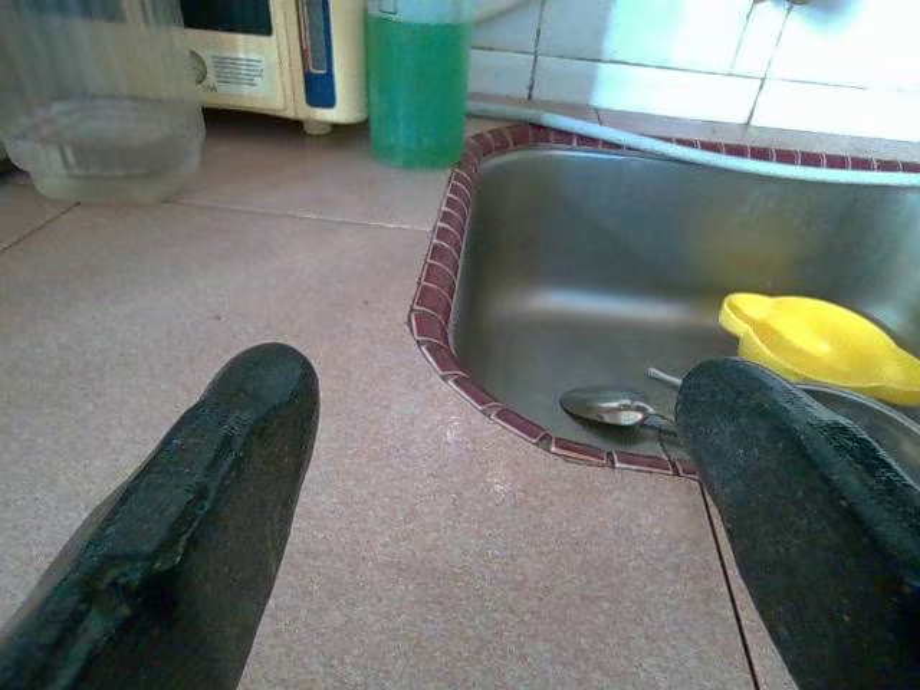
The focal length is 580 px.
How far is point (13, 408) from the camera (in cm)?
18.1
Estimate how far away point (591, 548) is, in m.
0.157
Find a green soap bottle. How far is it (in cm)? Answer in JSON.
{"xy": [417, 36], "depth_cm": 30.7}
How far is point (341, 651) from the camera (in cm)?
13.1
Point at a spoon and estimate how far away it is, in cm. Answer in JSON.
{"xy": [598, 403], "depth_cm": 42.9}
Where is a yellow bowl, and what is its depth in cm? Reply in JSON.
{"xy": [807, 338], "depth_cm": 43.5}
